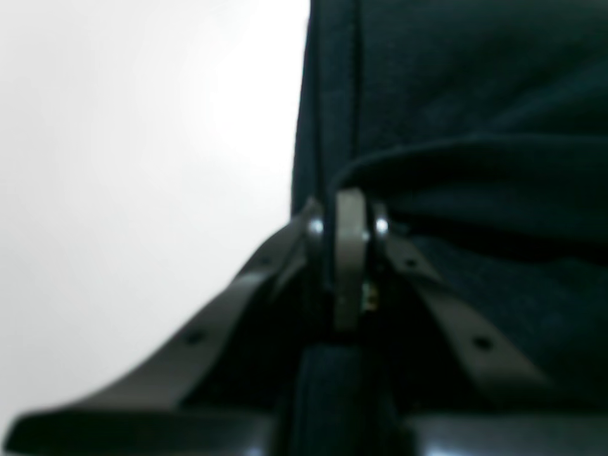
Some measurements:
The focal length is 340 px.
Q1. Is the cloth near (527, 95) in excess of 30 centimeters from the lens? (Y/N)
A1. N

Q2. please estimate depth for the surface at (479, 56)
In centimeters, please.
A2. about 12.7 centimeters

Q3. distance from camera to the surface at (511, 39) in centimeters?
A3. about 12.5 centimeters

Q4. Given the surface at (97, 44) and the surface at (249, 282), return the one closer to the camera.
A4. the surface at (249, 282)

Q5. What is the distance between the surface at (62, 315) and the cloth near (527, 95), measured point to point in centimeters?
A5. about 19.6 centimeters

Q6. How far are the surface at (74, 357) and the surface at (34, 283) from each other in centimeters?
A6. about 3.2 centimeters

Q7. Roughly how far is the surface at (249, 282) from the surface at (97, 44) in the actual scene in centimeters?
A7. about 13.3 centimeters

